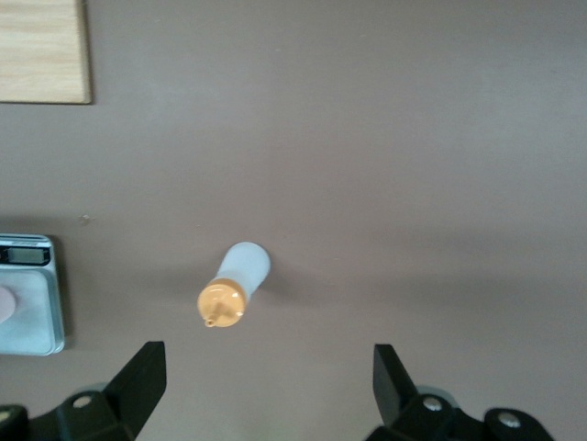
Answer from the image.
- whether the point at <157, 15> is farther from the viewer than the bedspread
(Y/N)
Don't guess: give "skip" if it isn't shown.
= skip
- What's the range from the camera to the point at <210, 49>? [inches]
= 19.6
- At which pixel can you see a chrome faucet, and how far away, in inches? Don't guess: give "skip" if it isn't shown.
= skip
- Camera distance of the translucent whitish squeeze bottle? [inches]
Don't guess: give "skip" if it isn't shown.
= 15.9
